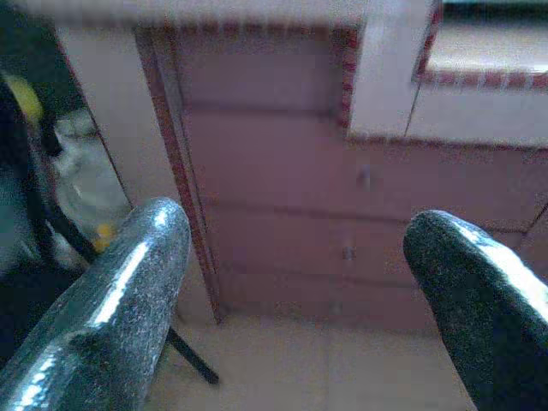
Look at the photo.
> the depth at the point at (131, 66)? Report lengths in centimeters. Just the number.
37.7
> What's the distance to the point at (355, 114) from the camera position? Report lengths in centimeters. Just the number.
34.5
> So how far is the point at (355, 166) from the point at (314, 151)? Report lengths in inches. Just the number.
2.3
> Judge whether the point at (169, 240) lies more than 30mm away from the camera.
yes
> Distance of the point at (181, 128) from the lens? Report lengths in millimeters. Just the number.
471
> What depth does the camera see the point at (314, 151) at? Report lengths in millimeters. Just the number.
458
